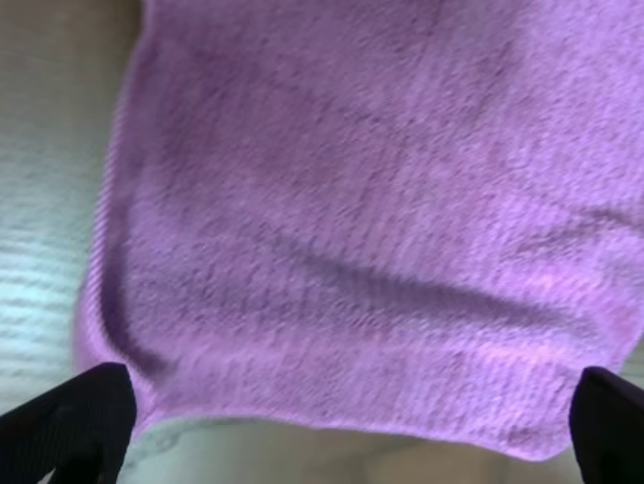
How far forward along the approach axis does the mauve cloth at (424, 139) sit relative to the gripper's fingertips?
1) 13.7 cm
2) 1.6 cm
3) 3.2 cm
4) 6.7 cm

1)

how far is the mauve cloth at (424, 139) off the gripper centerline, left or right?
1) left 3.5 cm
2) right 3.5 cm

2)

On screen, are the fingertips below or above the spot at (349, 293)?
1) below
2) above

1)

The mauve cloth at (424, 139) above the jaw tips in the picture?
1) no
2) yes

2)

